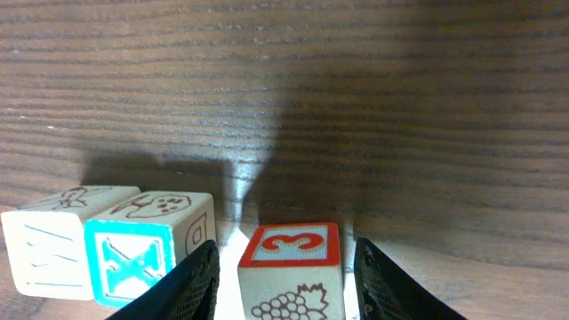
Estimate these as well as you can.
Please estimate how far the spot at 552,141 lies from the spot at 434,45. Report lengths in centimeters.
4.7cm
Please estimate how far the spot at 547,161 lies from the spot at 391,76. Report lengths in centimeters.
5.5cm
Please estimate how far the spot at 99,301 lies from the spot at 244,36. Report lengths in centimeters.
9.9cm
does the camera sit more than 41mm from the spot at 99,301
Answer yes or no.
yes
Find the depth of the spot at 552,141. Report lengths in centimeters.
8.9cm
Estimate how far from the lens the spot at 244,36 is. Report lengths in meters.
0.099m
